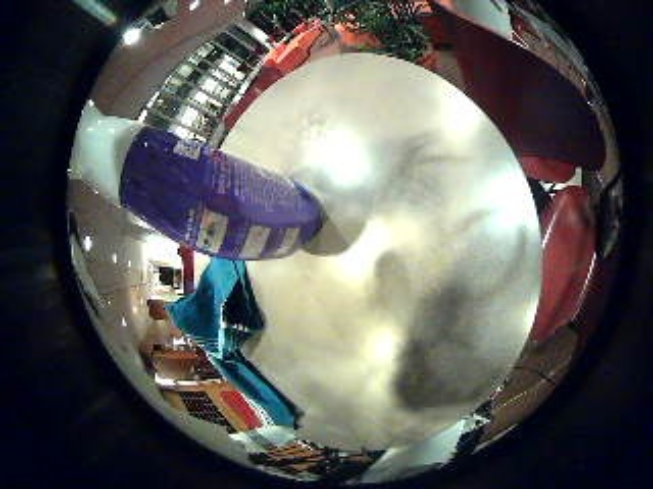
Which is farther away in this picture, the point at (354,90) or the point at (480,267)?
the point at (354,90)
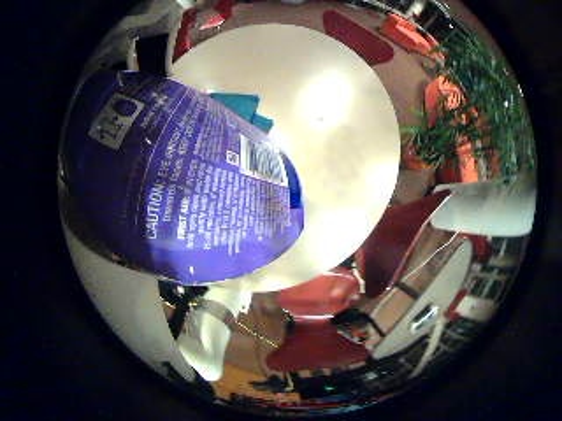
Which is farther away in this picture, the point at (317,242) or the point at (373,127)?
the point at (373,127)
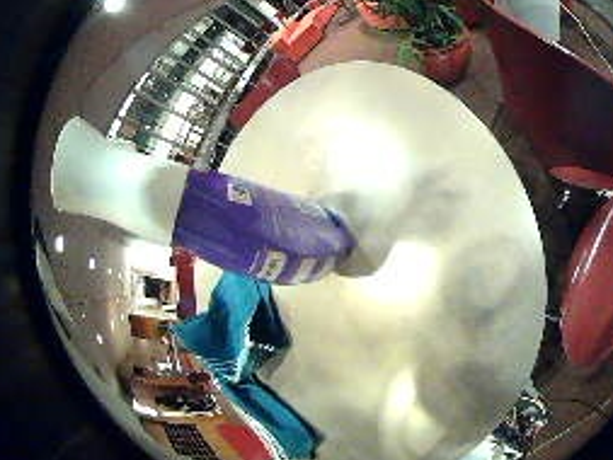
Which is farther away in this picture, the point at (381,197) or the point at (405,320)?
the point at (381,197)
